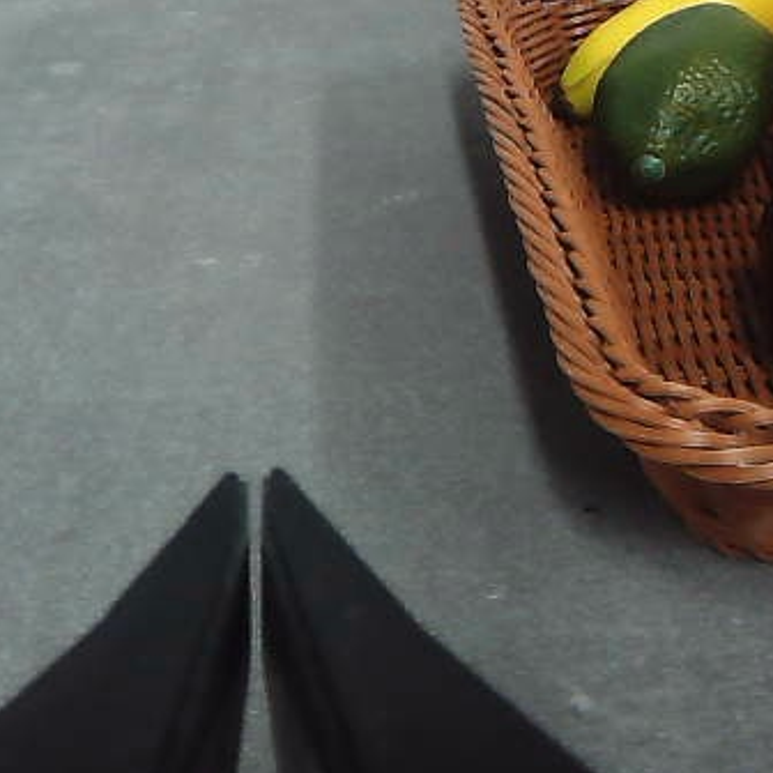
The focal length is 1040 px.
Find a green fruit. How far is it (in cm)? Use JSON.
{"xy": [691, 90], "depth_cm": 33.1}
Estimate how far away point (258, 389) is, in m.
0.32
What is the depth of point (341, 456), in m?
0.29
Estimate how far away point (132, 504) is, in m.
0.28
